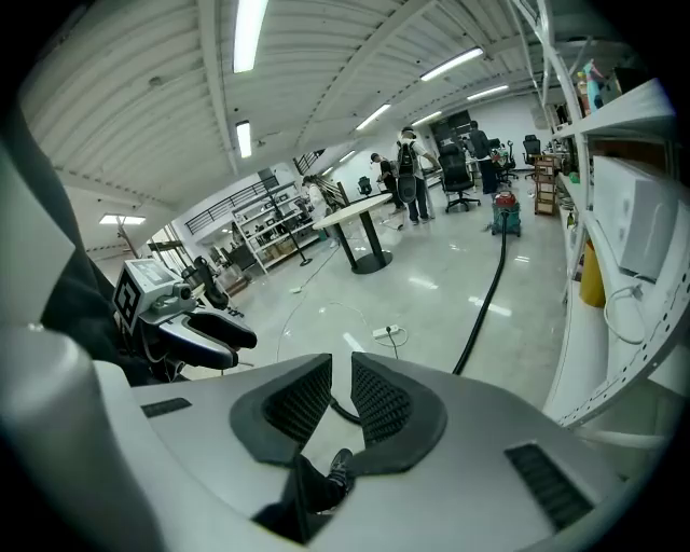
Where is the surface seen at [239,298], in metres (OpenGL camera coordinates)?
(-2.330, -0.575, -3.390)

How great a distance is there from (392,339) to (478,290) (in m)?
0.774

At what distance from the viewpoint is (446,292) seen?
119.4cm

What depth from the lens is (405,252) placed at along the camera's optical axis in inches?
80.75

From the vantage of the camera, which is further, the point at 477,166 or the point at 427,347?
the point at 477,166

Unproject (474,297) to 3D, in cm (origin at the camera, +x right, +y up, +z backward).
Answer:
(100.2, -17.9, -102.0)

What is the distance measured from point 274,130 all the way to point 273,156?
139.1cm

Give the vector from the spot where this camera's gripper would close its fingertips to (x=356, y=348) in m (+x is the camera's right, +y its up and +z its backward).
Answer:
(0.117, -0.501, -1.023)

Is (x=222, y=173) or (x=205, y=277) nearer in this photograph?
(x=205, y=277)

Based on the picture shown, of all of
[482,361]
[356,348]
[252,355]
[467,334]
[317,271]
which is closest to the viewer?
[482,361]

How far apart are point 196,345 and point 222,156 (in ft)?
13.907

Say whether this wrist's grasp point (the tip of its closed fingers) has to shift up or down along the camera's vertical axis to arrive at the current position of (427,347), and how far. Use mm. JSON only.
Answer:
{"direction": "down", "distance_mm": 412}

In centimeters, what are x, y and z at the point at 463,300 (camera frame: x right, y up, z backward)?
(91.5, -20.4, -105.5)

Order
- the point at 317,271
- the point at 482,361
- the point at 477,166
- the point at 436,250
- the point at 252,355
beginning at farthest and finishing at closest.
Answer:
the point at 477,166, the point at 317,271, the point at 436,250, the point at 252,355, the point at 482,361

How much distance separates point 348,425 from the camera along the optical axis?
2.268 feet

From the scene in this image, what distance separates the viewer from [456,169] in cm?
244.5

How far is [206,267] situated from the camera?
207.7 cm

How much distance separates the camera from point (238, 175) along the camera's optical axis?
3.747 m

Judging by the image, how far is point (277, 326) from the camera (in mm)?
1797

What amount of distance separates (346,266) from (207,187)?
432.5 cm

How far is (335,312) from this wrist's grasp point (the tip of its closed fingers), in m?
1.535

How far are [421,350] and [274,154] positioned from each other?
555.6cm

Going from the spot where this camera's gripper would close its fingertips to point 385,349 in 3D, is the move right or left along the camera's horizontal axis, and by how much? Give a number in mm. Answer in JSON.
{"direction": "right", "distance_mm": 305}

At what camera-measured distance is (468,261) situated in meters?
1.368

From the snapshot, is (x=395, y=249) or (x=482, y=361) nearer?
(x=482, y=361)

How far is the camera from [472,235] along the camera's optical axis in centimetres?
170.6

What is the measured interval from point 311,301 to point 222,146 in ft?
11.056
